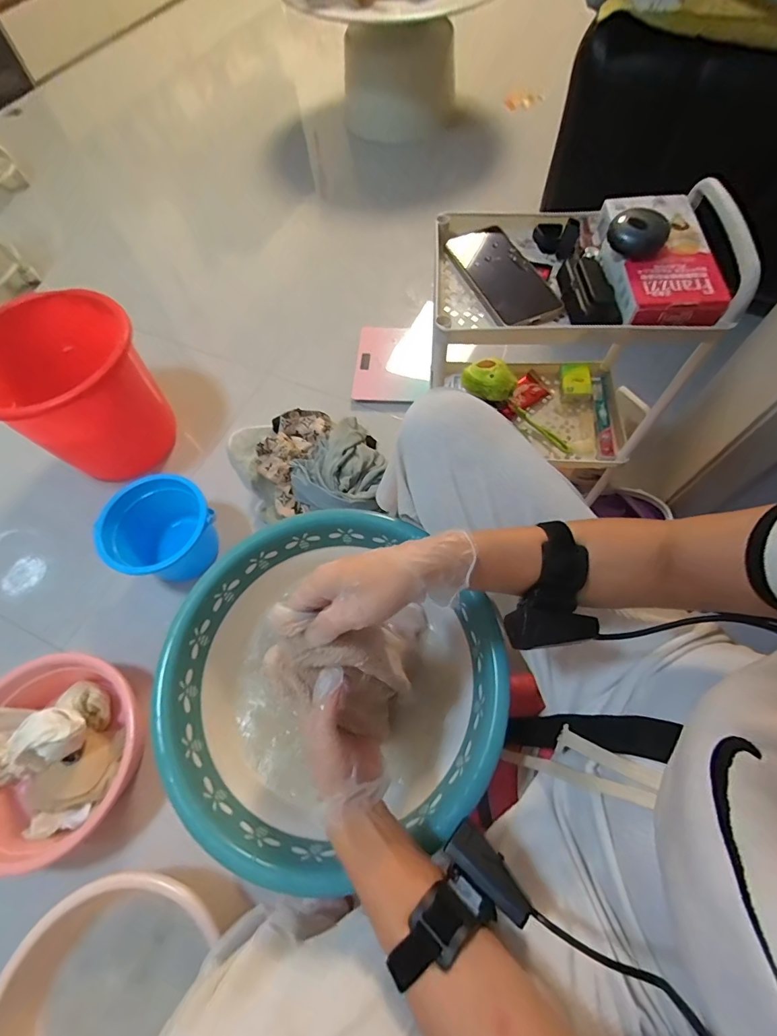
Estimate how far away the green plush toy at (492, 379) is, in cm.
72.5
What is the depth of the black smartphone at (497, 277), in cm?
51.4
